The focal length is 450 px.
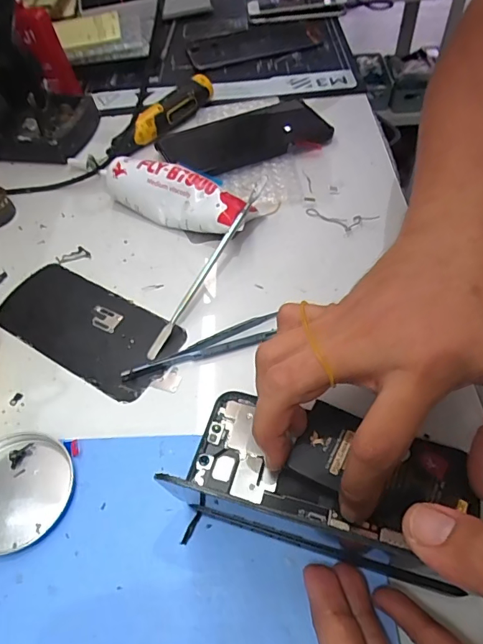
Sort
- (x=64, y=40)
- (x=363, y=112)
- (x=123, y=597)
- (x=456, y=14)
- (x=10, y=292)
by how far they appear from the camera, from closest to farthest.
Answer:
(x=123, y=597)
(x=10, y=292)
(x=363, y=112)
(x=64, y=40)
(x=456, y=14)

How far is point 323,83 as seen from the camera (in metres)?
0.523

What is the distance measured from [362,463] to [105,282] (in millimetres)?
245

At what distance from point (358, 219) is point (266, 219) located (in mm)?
76

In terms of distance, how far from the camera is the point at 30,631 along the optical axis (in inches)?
8.21

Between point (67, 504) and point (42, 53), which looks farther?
point (42, 53)

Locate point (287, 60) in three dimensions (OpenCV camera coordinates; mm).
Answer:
(57, -324, 561)

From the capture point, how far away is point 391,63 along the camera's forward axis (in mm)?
1430

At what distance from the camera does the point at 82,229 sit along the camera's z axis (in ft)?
1.292

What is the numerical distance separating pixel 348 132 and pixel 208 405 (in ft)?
1.077

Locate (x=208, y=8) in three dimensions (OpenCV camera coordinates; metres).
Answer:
(-0.050, -0.477, 0.688)

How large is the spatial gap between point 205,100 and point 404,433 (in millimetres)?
435

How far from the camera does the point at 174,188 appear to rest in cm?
37.3

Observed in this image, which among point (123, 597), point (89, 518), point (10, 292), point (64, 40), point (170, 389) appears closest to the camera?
point (123, 597)

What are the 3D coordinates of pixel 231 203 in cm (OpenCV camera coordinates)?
(-0.8, -9.5, 36.1)

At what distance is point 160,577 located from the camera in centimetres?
21.9

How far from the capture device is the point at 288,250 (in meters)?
0.364

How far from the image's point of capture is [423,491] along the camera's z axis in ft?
0.746

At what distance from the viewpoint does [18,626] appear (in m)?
0.210

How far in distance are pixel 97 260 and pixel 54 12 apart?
0.509 meters

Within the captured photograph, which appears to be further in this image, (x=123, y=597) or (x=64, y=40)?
(x=64, y=40)

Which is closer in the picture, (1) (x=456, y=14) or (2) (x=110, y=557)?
(2) (x=110, y=557)

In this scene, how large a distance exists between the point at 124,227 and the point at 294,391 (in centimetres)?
25.4
